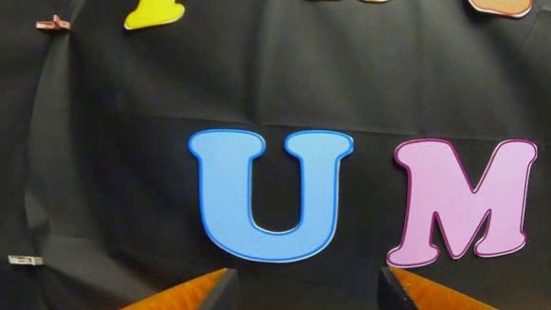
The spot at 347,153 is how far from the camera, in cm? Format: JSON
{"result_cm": 55.1}
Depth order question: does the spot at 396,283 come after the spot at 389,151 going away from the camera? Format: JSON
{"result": false}
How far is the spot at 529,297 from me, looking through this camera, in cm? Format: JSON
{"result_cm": 47.4}
